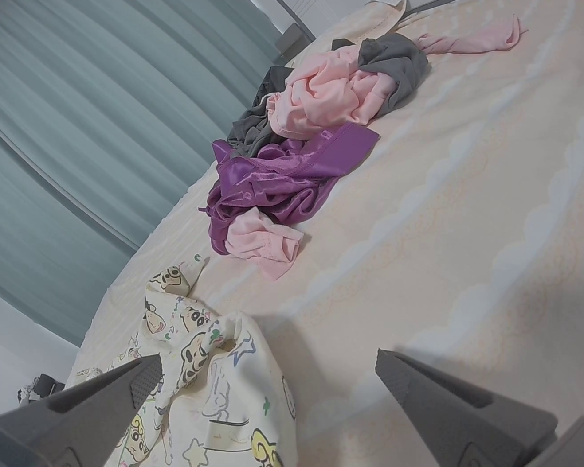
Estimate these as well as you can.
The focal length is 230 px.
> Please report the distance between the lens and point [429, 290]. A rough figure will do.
Its depth is about 11 cm.
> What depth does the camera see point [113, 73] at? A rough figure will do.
Point [113, 73] sits about 94 cm away.
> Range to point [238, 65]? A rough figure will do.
123 cm.
